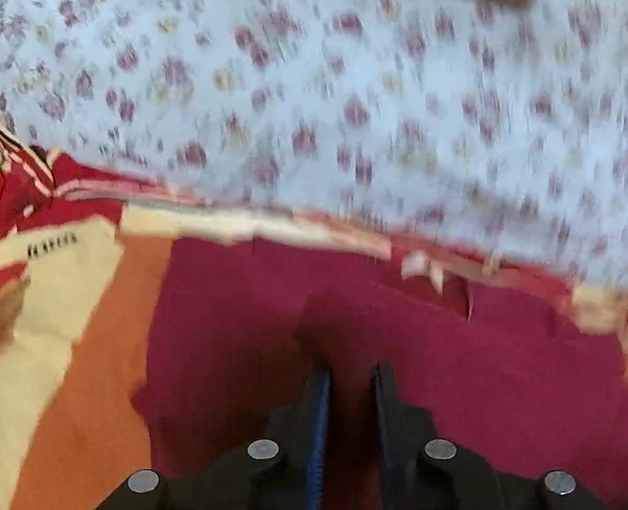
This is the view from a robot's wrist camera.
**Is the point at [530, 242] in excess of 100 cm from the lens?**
no

